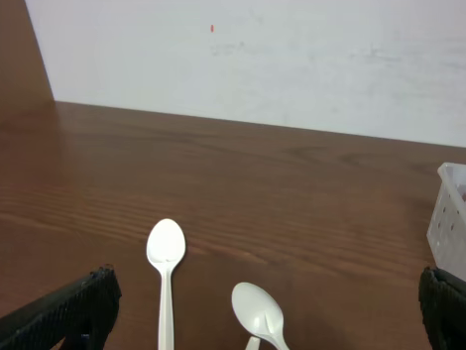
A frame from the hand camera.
Moving straight along its axis, the tool tip reaches the level of the white spoon seen at (256, 308) after 123 mm.
The lateral shift required before the jaws line up with the white spoon seen at (256, 308) is 8 mm to the left.
